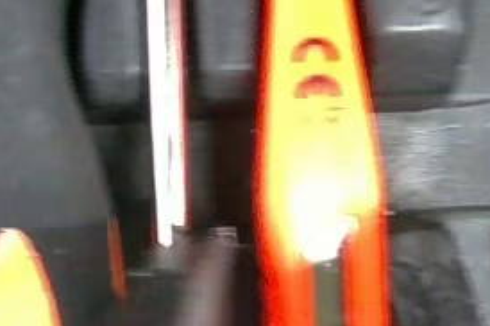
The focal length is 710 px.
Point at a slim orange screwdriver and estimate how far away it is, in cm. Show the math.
Position in the image: (321, 196)
Opposite edges: (256, 186), (382, 181)
Apparent size = sqrt((382 - 256)**2 + (186 - 181)**2) = 126 px
Physical size ~ 1.7 cm
Depth = focal length * physical size / apparent size = 710 * 1.7 / 126 = 9.6 cm
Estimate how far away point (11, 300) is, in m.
0.09
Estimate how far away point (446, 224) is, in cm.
12.2
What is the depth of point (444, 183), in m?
0.12
